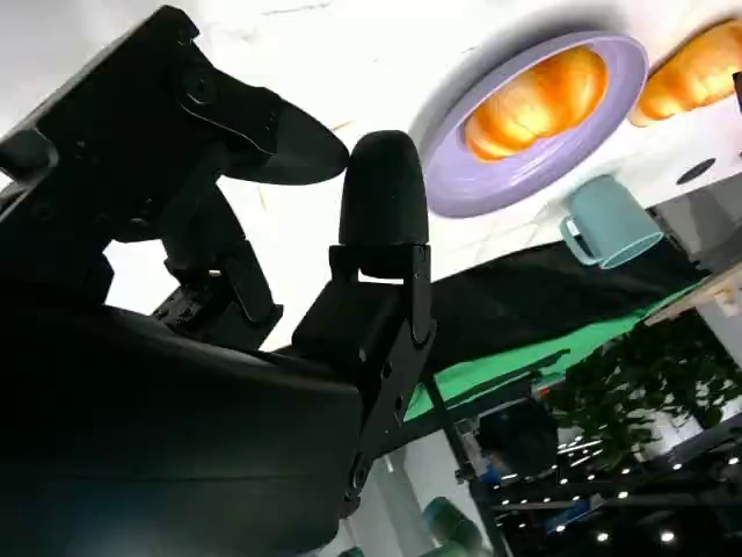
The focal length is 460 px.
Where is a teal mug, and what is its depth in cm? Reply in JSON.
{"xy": [617, 229], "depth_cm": 52.4}
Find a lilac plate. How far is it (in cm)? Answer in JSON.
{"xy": [467, 186], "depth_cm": 42.1}
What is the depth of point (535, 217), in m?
0.583
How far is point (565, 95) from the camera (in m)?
0.299
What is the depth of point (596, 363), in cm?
367.5
